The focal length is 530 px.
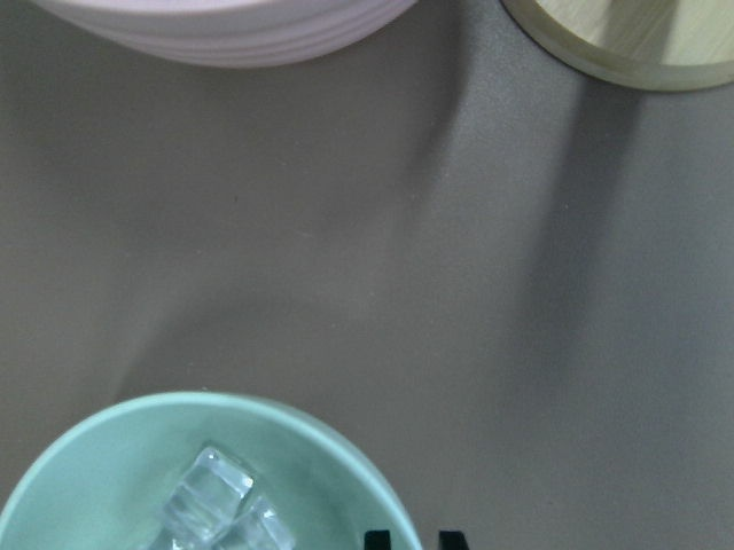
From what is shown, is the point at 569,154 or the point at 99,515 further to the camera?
the point at 569,154

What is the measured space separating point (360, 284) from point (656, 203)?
0.121 meters

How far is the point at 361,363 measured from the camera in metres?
0.208

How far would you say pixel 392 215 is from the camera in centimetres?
21.2

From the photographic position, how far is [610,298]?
206 millimetres

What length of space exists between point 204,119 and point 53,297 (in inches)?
3.74

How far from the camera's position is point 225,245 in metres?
0.214

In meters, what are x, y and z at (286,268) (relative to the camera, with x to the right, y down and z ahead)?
(-0.033, -0.002, 0.212)

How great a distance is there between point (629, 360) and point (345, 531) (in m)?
0.125

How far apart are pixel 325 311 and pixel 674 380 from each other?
137mm

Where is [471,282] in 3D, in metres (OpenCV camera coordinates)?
(0.041, 0.004, 0.209)

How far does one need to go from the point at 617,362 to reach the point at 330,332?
111 mm

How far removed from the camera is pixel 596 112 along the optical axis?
212 millimetres

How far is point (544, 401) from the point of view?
0.668ft

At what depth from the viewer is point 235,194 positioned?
8.49 inches

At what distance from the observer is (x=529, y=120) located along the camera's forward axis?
0.213 m

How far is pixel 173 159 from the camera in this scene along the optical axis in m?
0.218

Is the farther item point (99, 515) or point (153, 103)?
point (153, 103)

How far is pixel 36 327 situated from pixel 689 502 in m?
0.264

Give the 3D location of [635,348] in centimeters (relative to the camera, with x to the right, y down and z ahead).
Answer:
(10.3, 2.9, 20.4)

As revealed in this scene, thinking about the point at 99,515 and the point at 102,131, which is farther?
the point at 102,131
